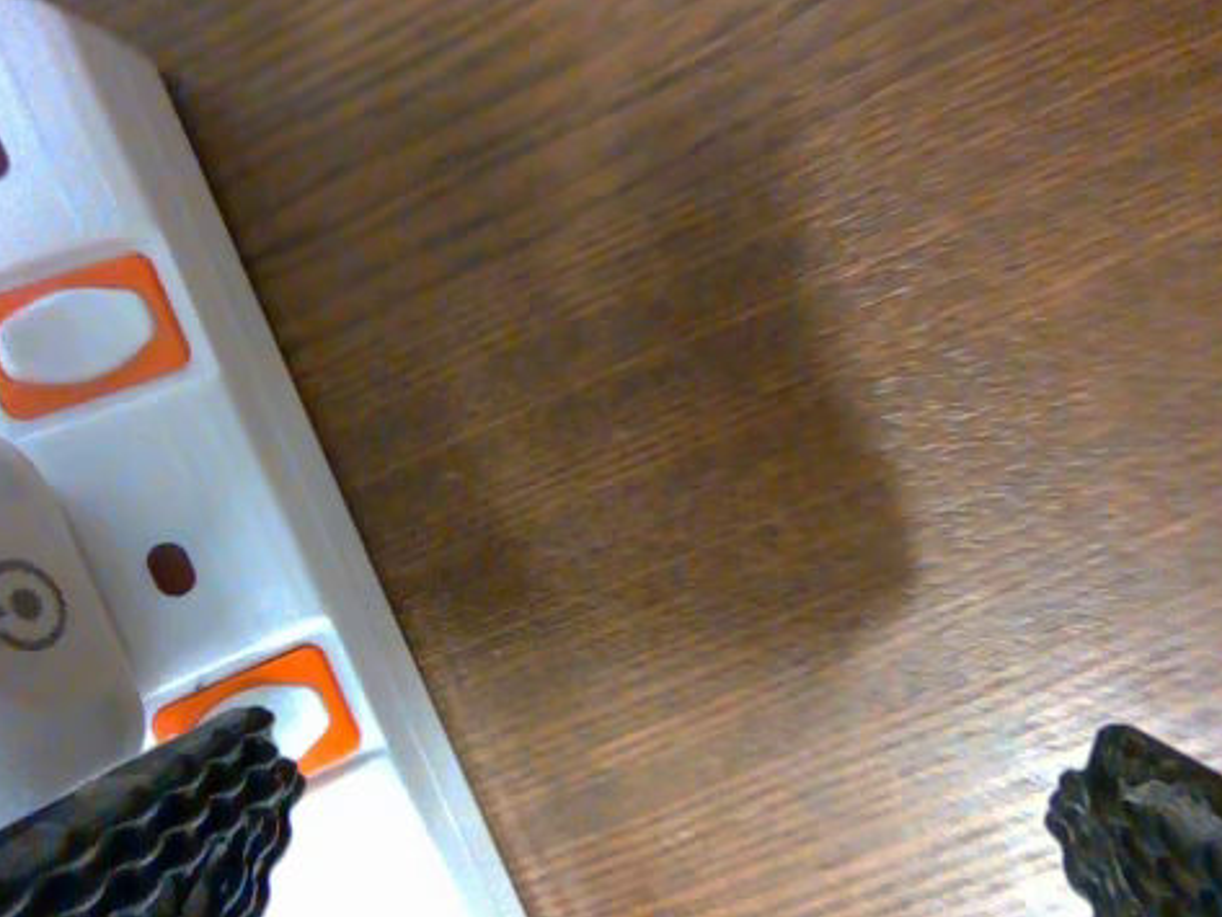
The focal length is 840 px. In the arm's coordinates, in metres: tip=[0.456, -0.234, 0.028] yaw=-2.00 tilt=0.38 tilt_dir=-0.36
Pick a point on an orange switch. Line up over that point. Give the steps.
Orange switch: at (78, 337)
Where the gripper would land: (693, 668)
Error right in the picture: about -0.076 m
Error up in the picture: about 0.048 m
Picture right, in the arm's axes = (cos(yaw), sin(yaw)) = (cos(-2.00), sin(-2.00)) = (-0.416, -0.909)
Picture up, in the arm's axes = (-sin(yaw), cos(yaw)) = (0.909, -0.416)
Move = error right * picture right + error up * picture up = -0.076 * (-0.416, -0.909) + 0.048 * (0.909, -0.416) = (0.075, 0.049) m
Goal = tip + move = (0.456, -0.234) + (0.075, 0.049) = (0.531, -0.185) m
Distance to move = sqrt(0.075^2 + 0.049^2) = 0.090 m
Already lined up (within 0.02 m)? 0.090 >= 0.02, so no
